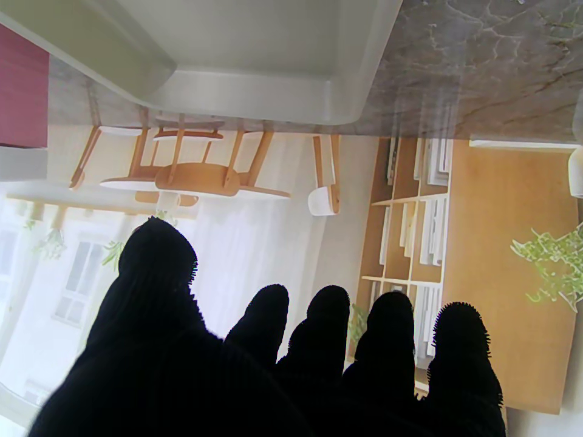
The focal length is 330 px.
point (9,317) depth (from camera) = 65.3 cm
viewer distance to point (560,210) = 43.0 cm
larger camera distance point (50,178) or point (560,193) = Point (50,178)
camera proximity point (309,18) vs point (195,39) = Point (309,18)
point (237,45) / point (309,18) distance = 7.5 cm
